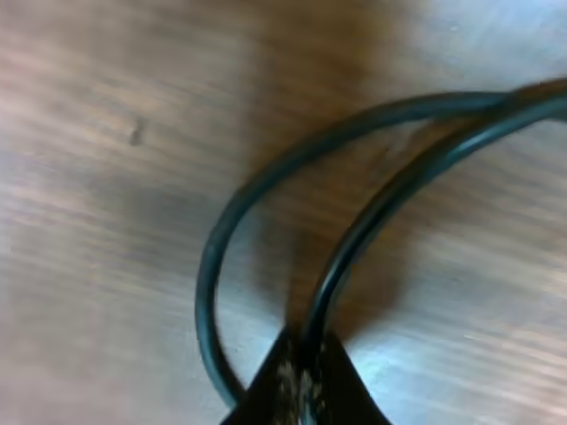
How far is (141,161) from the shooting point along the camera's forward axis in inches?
3.33

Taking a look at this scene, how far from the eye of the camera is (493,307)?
0.083m

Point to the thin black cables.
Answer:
[337, 274]

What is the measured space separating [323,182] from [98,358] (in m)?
0.083

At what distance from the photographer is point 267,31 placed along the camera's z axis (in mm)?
69

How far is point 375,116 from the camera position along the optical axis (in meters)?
0.071

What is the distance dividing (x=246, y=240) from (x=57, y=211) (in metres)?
0.046

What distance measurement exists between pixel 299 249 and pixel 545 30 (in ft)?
0.201

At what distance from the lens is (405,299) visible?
0.282 ft

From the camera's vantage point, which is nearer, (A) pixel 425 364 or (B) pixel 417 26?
(B) pixel 417 26

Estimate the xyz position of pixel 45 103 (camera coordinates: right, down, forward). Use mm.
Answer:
(-49, -23, 83)

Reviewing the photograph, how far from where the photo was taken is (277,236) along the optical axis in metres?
0.085

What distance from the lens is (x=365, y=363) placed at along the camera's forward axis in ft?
0.313

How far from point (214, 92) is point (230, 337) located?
2.37 inches

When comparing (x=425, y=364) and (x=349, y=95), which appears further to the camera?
(x=425, y=364)

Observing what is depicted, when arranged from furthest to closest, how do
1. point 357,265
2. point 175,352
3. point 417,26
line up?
point 175,352, point 357,265, point 417,26

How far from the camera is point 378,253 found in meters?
0.083

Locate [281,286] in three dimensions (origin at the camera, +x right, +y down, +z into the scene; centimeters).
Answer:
(0.0, 1.7, 9.0)
